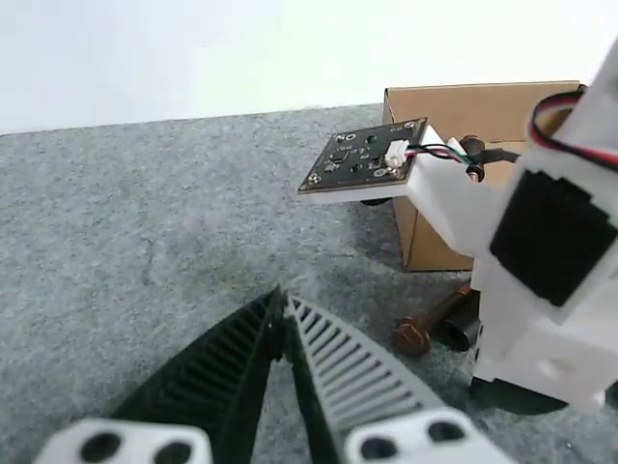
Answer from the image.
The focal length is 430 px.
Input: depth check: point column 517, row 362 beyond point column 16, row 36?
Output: no
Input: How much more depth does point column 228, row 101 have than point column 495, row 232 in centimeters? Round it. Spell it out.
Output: twenty-seven centimetres
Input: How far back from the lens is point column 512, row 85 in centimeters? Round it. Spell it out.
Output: thirty-four centimetres
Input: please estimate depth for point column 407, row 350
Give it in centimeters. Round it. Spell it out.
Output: twenty-two centimetres
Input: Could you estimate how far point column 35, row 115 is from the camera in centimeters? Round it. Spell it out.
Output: forty-two centimetres
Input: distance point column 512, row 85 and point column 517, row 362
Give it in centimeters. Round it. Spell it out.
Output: twenty-six centimetres
